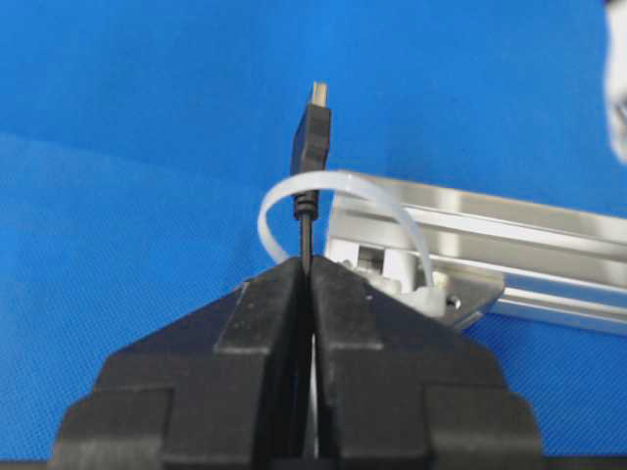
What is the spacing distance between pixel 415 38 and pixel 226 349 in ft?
0.76

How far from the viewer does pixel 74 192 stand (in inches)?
8.98

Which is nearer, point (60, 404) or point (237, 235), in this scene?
point (60, 404)

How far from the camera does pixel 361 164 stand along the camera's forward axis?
24.7 centimetres

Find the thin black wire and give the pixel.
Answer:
[307,229]

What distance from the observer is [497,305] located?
0.687 ft

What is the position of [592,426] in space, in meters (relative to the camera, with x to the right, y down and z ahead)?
(0.089, 0.057, 0.200)

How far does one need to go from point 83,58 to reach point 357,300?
200mm

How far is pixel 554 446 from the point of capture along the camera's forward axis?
0.20 metres

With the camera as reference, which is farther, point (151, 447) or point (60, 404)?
point (60, 404)

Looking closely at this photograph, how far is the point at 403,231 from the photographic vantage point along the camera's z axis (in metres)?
0.20

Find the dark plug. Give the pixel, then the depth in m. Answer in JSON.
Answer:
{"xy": [311, 133], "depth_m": 0.149}

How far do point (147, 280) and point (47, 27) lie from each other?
13.4 centimetres

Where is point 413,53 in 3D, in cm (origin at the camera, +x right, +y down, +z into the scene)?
(4.7, -8.5, 28.5)

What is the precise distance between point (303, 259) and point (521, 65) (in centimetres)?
19.3

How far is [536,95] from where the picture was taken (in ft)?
0.91

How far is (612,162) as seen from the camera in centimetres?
26.1

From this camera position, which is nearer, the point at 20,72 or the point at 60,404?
the point at 60,404

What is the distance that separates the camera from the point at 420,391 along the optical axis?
0.08 m
